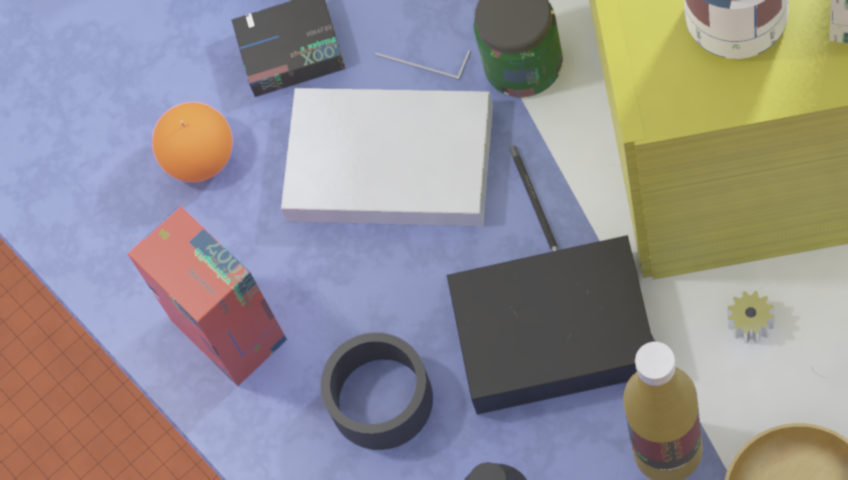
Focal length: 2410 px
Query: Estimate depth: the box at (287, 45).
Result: The camera's distance to the box at (287, 45) comes out to 2.25 m.
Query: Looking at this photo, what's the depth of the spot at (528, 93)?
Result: The depth of the spot at (528, 93) is 2.21 m.
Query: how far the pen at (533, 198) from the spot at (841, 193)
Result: The spot at (841, 193) lies at a distance from the pen at (533, 198) of about 0.30 m.
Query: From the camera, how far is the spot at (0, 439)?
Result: The camera's distance to the spot at (0, 439) comes out to 3.13 m.
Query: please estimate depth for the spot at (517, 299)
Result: From where the picture was taken, the spot at (517, 299) is about 2.11 m away.
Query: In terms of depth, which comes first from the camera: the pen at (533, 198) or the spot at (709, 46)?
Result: Of the pen at (533, 198) and the spot at (709, 46), the lower depth value goes to the spot at (709, 46).
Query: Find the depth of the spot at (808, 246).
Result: The distance from the camera to the spot at (808, 246) is 2.12 m.
